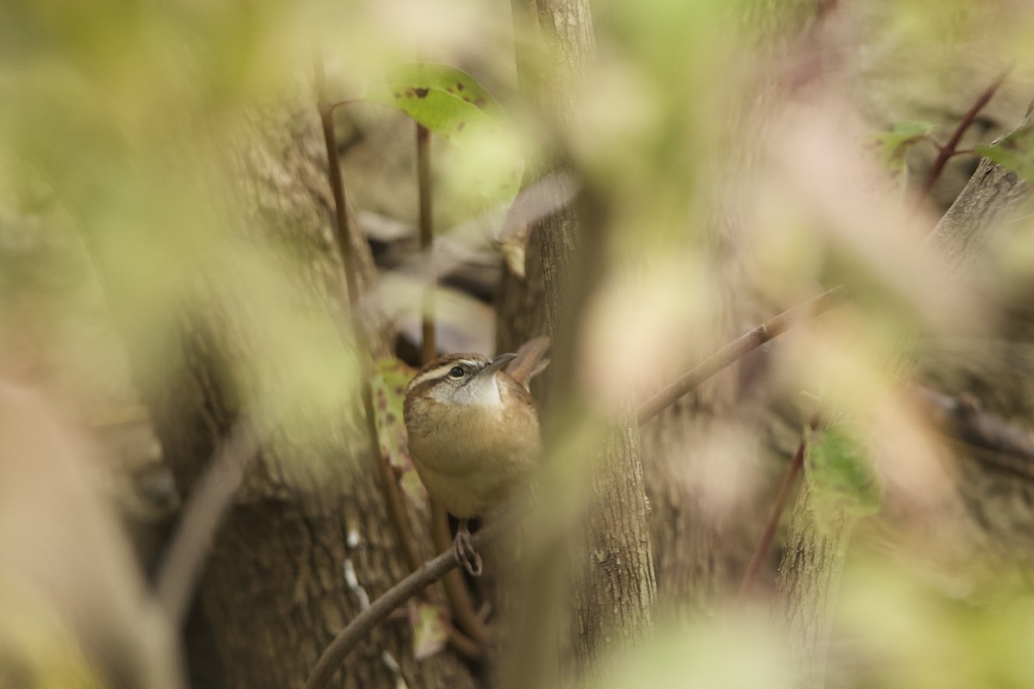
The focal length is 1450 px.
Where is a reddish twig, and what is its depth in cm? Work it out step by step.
Location: (771, 523)
Opposite edges: (738, 601), (802, 438)
Size in pixels = √((802 - 738)² + (601 - 438)²) = 175 px
True size ≈ 9.4 cm
Depth = focal length · true size / size in pixels = 1450 · 9.4 / 175 = 77.9 cm
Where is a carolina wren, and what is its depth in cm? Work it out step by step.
Location: (474, 433)
Opposite edges: (457, 559), (486, 358)
Size in pixels = √((486 - 457)² + (559 - 358)²) = 203 px
True size ≈ 11.2 cm
Depth = focal length · true size / size in pixels = 1450 · 11.2 / 203 = 80.0 cm
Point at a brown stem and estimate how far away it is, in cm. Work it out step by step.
Location: (352, 295)
Opposite edges: (320, 60), (460, 651)
Size in pixels = √((460 - 320)² + (651 - 60)²) = 607 px
True size ≈ 35.1 cm
Depth = focal length · true size / size in pixels = 1450 · 35.1 / 607 = 83.8 cm
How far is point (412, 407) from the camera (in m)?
0.83
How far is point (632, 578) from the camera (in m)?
0.62
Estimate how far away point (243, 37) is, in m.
0.45
